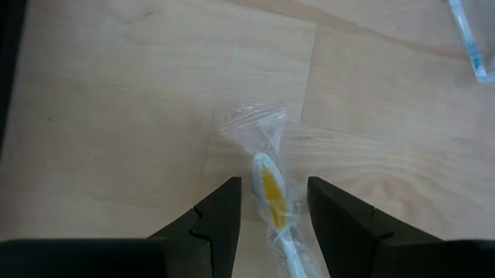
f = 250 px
* **end effector tip to the toothbrush distance:** 5 mm.
